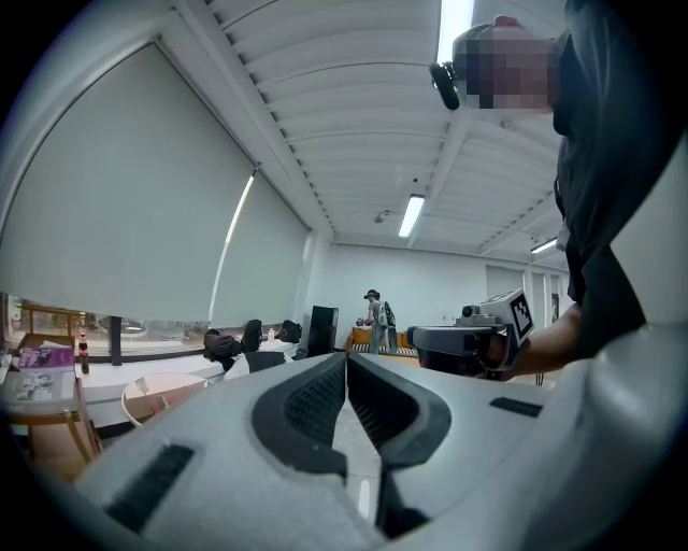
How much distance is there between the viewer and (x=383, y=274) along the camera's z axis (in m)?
3.799

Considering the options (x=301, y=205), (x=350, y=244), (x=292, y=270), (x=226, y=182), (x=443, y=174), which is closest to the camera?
(x=226, y=182)

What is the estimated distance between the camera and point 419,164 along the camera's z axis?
1.645 m

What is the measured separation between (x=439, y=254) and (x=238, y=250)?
412.6 centimetres

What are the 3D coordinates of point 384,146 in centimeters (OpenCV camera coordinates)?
(46.5, -145.1, 152.9)

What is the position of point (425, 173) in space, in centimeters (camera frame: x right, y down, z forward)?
(106.5, -131.3, 177.6)

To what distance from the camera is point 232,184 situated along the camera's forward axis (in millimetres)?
1338

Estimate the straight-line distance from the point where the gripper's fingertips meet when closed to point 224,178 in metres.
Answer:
1.884

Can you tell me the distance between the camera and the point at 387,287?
12.192 feet

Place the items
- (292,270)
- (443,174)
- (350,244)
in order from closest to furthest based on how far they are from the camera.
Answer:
1. (443,174)
2. (292,270)
3. (350,244)

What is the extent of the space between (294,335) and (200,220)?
7.066 ft

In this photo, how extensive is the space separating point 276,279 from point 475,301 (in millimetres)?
4372

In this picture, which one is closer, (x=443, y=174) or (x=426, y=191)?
(x=443, y=174)

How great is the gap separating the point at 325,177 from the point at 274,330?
253.6 centimetres

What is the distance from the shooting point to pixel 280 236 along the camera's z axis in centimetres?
232.8

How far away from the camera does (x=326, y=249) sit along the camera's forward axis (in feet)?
12.543

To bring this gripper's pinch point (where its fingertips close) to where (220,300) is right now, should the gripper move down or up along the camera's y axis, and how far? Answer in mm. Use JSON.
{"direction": "down", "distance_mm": 213}

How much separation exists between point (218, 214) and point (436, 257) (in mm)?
4258

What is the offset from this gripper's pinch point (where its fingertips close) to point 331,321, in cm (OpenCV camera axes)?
(-20.8, 75.1, 259.9)

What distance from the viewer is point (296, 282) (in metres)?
2.971

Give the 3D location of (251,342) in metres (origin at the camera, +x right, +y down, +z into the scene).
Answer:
(-1.056, 0.783, 1.626)

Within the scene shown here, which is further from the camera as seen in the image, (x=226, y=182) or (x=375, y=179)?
(x=375, y=179)

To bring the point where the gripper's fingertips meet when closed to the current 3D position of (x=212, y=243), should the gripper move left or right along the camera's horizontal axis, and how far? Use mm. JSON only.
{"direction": "left", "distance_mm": 1222}

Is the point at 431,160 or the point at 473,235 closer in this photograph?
the point at 431,160

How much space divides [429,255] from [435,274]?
508mm

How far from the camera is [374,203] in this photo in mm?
2655

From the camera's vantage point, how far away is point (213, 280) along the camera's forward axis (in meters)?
1.300
